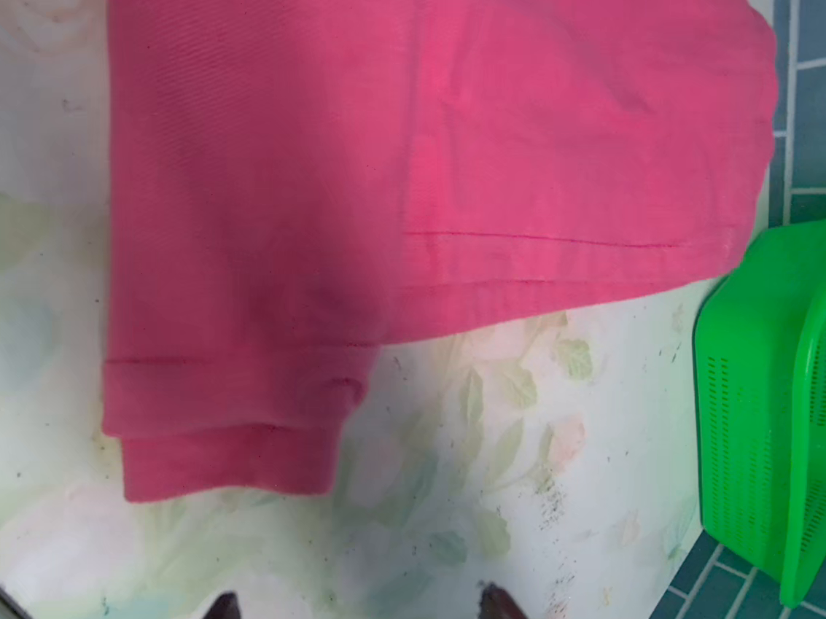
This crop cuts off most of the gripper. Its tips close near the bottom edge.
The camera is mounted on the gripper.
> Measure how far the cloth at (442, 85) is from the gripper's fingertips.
203mm away.
